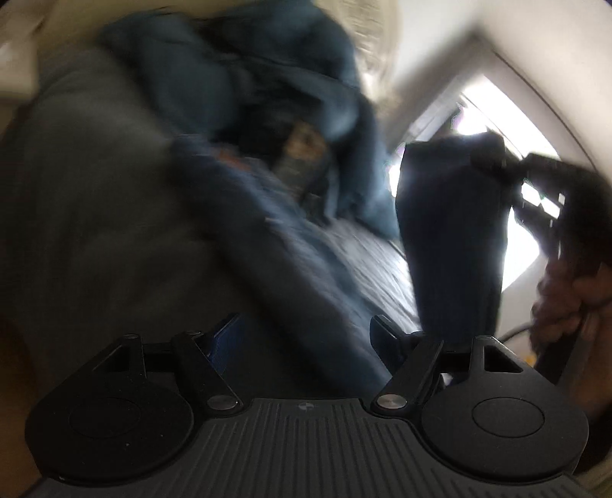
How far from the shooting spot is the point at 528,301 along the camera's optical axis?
1.967m

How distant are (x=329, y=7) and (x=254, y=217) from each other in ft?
3.041

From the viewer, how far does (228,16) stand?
1.566 ft

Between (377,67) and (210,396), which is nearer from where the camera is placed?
(210,396)

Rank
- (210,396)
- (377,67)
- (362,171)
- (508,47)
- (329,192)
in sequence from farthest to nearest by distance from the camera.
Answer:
(508,47)
(377,67)
(362,171)
(329,192)
(210,396)

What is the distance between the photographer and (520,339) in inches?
77.58

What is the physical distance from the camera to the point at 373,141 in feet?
2.202

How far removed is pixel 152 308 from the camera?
0.166 metres

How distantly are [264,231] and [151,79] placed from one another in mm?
318

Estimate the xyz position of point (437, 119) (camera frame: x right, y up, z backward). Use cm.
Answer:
(109.6, 113.2, -207.0)

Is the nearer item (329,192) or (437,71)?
(329,192)

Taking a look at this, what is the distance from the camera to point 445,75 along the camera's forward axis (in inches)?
74.99

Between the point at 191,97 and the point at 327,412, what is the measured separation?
0.421m

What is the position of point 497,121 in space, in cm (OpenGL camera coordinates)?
(186.0, 129.8, -215.2)

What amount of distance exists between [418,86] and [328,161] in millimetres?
2077

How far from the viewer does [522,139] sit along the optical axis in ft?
6.867

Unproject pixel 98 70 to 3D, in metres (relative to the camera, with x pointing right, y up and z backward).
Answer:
(-0.291, 0.254, -0.254)

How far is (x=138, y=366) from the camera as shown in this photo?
0.070 metres

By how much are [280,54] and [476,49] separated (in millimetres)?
2489

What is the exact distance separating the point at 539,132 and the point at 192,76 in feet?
9.350

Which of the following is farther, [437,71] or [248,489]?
[437,71]

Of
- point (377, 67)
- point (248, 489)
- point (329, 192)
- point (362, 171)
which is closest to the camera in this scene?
point (248, 489)

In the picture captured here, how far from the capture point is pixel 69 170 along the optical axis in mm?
165
